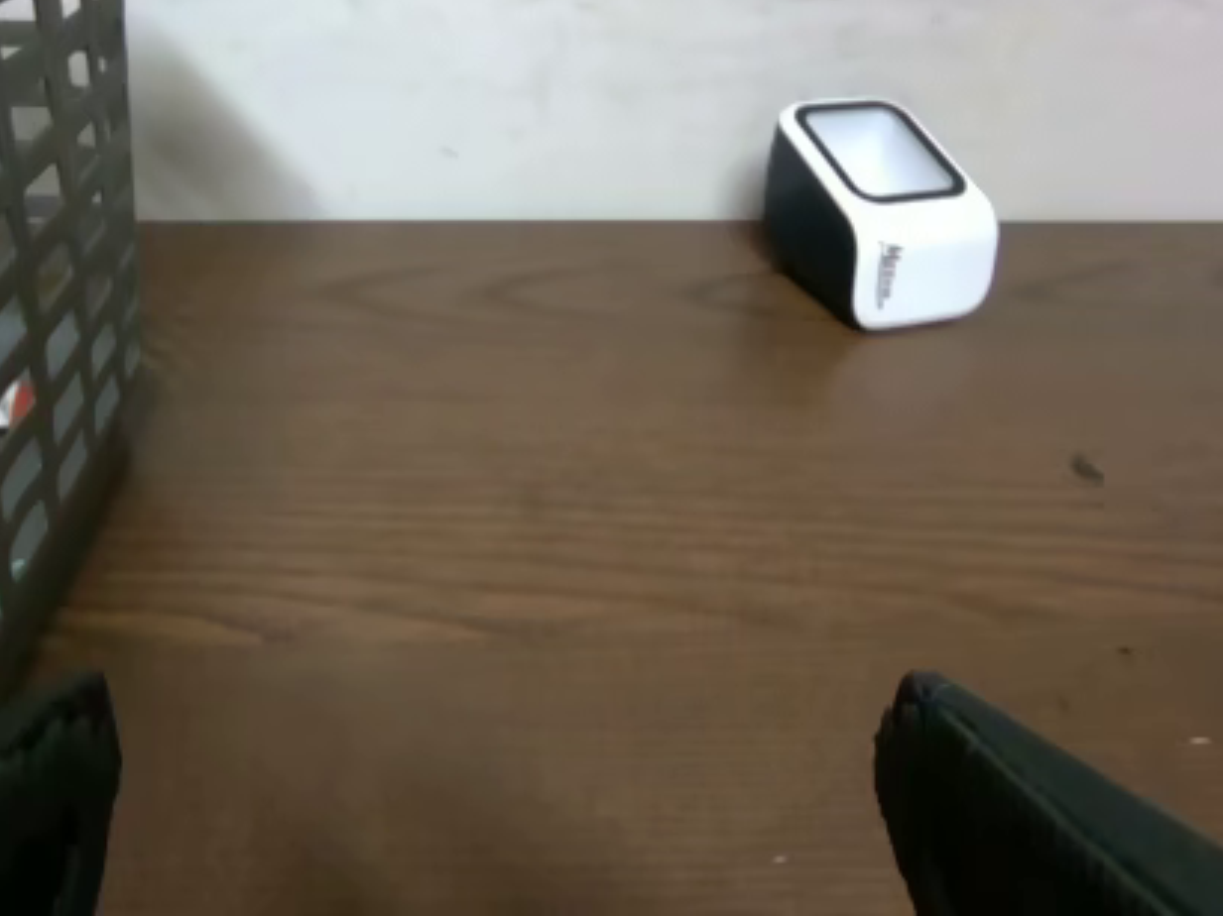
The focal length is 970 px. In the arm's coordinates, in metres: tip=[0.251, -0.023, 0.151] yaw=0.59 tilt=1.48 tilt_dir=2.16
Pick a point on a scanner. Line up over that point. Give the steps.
Scanner: pixel (888, 212)
Where the gripper would land: below the picture
Offset right in the picture ~ 0.199 m
Offset up in the picture ~ 0.391 m
Picture right, in the arm's axes = (cos(yaw), sin(yaw)) = (cos(0.59), sin(0.59)) = (0.831, 0.556)
Picture up, in the arm's axes = (-sin(yaw), cos(yaw)) = (-0.556, 0.831)
Move = offset right * picture right + offset up * picture up = 0.199 * (0.831, 0.556) + 0.391 * (-0.556, 0.831) = (-0.052, 0.436) m
New position = tip + move = (0.251, -0.023) + (-0.052, 0.436) = (0.199, 0.413) m
Distance to move = sqrt((-0.052)**2 + 0.436**2) = 0.439 m
Already lined up (within 0.02 m)? 0.439 >= 0.02, so no
